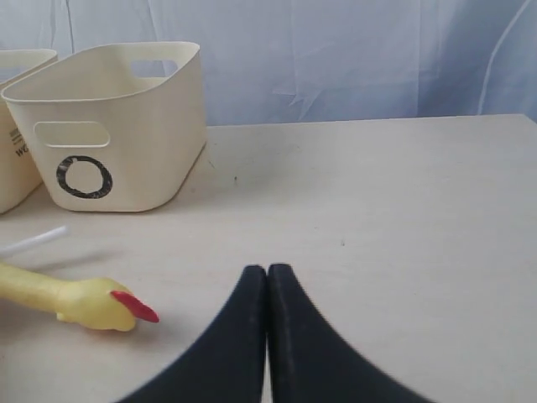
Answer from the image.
How far ahead along the tool axis is the white tube from the TCP? (in centimeters)
=> 27.2 centimeters.
lateral offset of the white tube from the gripper fingers? (in centimeters)
=> 20.3 centimeters to the left.
